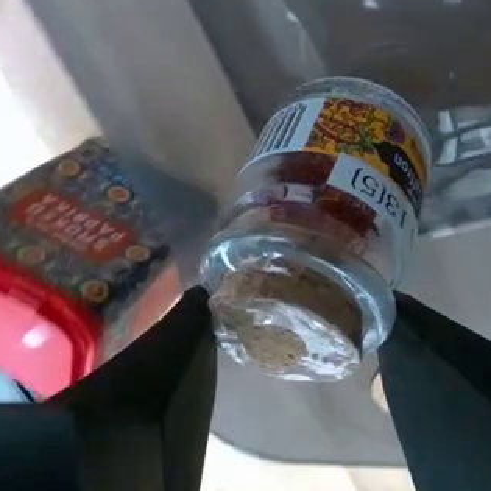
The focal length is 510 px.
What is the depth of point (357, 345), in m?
0.089
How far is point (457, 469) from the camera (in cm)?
7.0
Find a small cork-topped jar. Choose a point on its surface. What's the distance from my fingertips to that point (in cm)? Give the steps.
Where the fingertips would meet: pixel (285, 316), depth ≈ 11.0 cm
Small cork-topped jar: pixel (307, 253), depth ≈ 8.8 cm
Ahead = object depth − fingertip depth = 8.8 − 11.0 = -2.2 cm
Right of the fingertips ≈ 0.2 cm
Down from the fingertips ≈ -1.5 cm
Total distance = √(ahead² + right² + down²) = √((-2.2)² + 0.2² + (-1.5)²) = 2.7 cm
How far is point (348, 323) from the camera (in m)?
0.089
